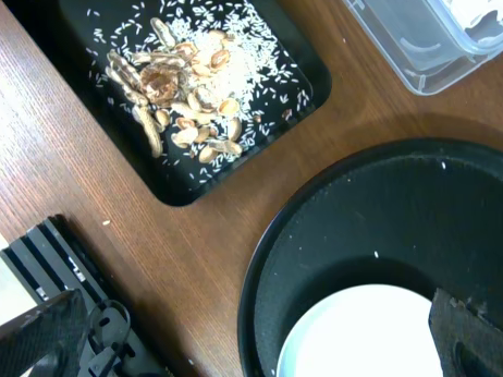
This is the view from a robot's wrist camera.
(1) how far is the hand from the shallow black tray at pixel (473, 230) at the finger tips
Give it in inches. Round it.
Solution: 13 in
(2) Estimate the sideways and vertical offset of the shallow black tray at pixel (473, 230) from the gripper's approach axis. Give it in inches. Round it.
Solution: right 8 in / down 5 in
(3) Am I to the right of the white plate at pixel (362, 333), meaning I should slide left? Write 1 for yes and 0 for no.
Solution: 0
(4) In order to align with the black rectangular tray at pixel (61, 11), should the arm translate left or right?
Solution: left
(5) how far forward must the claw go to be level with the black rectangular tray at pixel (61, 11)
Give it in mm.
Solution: 306 mm
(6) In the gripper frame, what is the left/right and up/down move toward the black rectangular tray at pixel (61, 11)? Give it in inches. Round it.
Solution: left 8 in / up 3 in
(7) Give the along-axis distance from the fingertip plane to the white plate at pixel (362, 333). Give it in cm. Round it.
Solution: 18 cm
